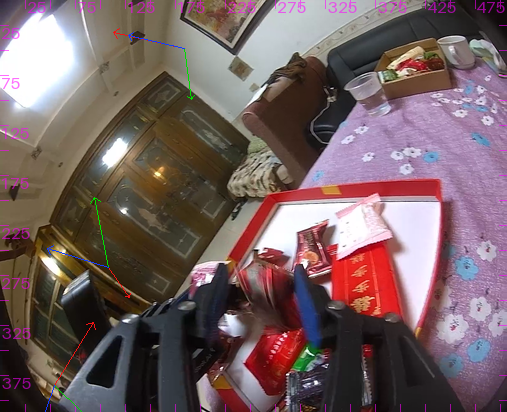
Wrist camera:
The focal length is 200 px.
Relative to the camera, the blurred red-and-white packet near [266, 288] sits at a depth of 0.11 meters.
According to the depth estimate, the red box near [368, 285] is 0.12 meters from the camera.
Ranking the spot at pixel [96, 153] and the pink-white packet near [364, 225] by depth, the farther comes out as the spot at pixel [96, 153].
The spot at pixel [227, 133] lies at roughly 3.12 meters from the camera.
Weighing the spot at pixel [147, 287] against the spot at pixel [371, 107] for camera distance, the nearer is the spot at pixel [371, 107].
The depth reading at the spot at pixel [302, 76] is 1.13 meters.
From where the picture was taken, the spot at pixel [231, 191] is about 2.79 meters away.
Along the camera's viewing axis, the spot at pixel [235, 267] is 0.29 meters out.
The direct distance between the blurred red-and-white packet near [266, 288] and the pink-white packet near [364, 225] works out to 0.11 meters.
